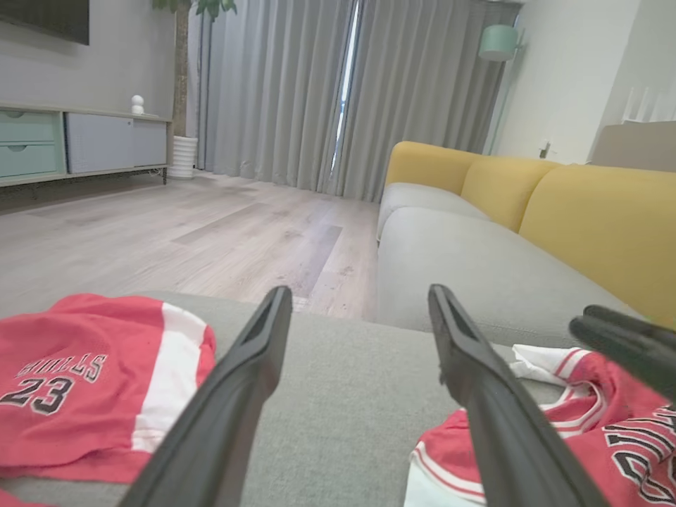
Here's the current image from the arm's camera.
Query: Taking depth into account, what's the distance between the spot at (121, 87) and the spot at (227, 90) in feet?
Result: 3.8 feet
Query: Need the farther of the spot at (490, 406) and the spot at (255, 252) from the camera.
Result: the spot at (255, 252)
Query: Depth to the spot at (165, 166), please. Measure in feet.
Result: 8.9 feet
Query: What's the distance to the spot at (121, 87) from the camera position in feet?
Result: 8.5 feet
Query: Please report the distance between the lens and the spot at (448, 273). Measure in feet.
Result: 2.4 feet
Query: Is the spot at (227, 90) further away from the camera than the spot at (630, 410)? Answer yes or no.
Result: yes
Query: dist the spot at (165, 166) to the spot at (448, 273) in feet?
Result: 8.6 feet
